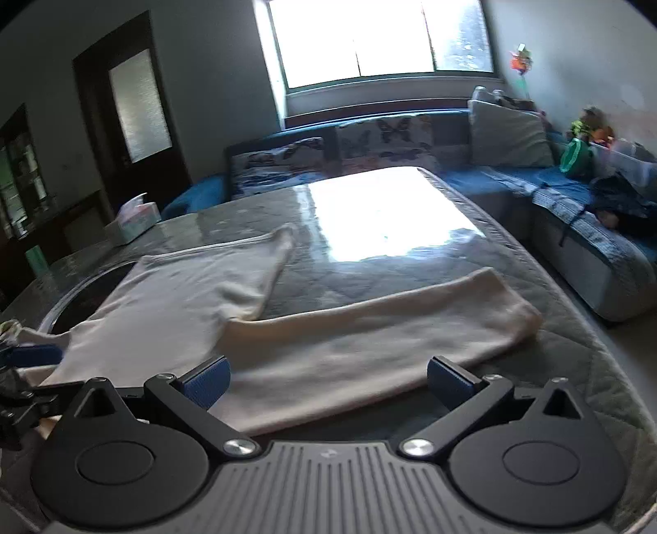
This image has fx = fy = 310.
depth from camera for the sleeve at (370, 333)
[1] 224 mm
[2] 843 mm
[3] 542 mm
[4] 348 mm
1

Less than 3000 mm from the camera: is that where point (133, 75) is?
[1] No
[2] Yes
2

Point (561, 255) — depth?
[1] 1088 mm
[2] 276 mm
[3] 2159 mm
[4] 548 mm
1

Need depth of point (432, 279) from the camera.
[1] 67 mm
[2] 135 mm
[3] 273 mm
3

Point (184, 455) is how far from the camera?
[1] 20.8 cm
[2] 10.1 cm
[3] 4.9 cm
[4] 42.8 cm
3

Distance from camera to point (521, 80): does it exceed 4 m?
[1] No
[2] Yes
1

